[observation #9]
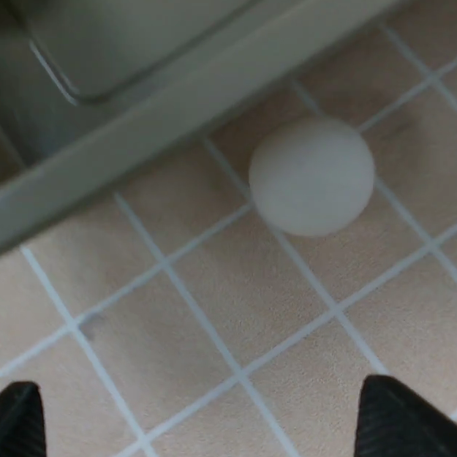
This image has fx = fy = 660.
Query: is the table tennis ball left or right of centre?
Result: right
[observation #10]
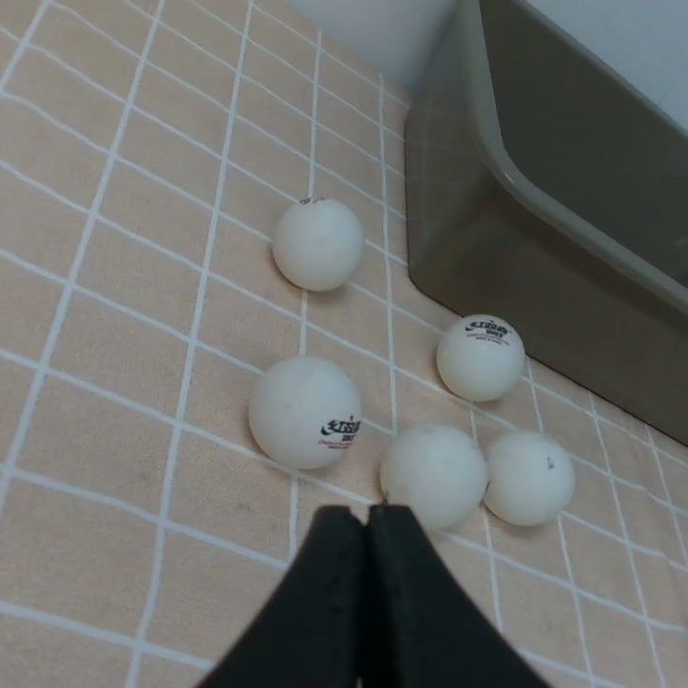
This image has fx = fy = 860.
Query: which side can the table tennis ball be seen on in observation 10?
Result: right
